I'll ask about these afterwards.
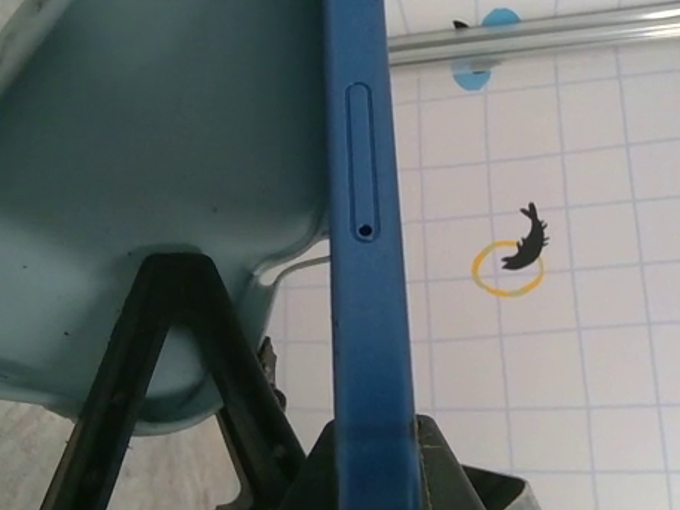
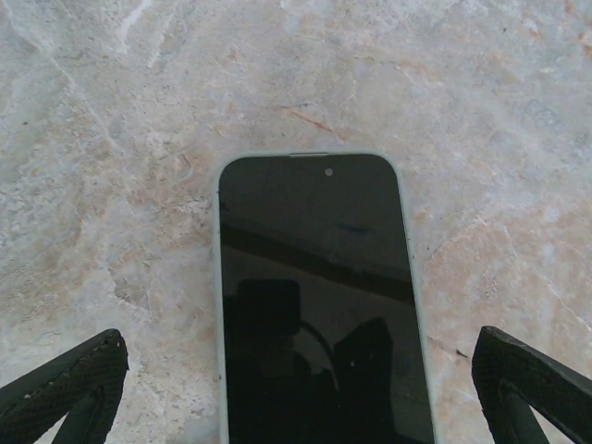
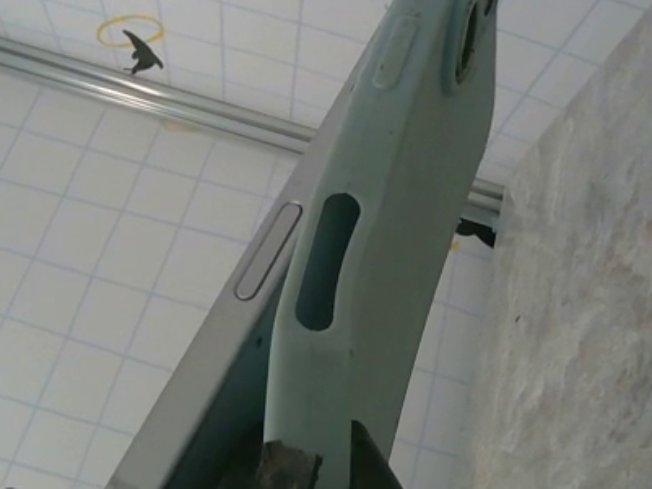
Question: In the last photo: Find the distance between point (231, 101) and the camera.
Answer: 32.3 inches.

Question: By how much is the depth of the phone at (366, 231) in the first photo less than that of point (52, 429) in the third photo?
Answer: 24.0 inches.

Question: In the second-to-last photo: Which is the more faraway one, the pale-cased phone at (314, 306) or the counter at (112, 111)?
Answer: The counter.

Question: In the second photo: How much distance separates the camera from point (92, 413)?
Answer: 3.3 inches.

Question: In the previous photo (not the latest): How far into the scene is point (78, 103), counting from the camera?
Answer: 5.9 inches.

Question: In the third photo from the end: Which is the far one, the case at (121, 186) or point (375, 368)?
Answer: The case at (121, 186).

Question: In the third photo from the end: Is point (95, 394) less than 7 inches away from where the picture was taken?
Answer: Yes.

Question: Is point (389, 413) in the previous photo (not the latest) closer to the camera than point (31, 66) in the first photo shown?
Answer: No.

